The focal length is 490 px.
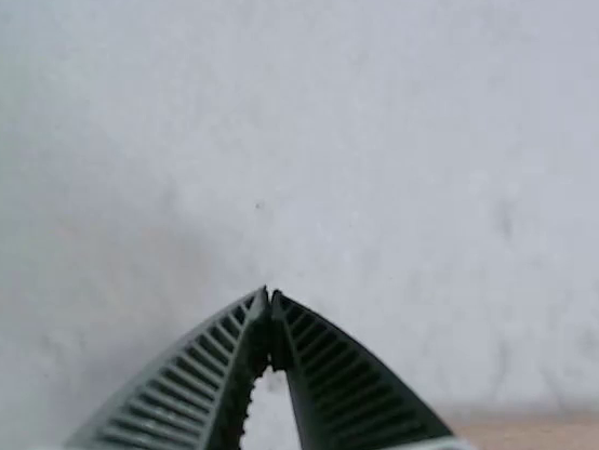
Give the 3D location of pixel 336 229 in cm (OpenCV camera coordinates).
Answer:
(1.1, 0.1, 14.8)

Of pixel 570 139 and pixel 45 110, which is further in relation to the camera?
pixel 570 139

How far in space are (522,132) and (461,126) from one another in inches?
0.82

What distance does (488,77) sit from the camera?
0.525ft

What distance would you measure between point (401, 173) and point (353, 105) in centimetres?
2.6

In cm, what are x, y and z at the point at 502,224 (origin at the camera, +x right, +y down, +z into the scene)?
(6.4, 0.0, 15.7)

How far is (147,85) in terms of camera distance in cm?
14.3

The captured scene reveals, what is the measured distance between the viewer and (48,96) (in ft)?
0.454

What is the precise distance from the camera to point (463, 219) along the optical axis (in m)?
0.155

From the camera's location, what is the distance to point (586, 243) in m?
0.160

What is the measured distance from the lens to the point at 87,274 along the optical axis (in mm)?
137

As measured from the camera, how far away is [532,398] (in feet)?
0.510

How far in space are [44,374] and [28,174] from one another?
55mm

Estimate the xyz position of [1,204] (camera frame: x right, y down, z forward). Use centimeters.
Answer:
(-8.2, -0.6, 13.4)

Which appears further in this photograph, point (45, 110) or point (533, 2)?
point (533, 2)

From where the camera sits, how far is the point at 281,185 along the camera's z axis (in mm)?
146

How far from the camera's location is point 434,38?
0.518 ft

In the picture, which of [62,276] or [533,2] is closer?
[62,276]

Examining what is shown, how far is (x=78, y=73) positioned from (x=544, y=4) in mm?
151

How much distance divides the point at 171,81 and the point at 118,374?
0.279 feet

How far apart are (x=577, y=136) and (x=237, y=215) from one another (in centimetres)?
11.4
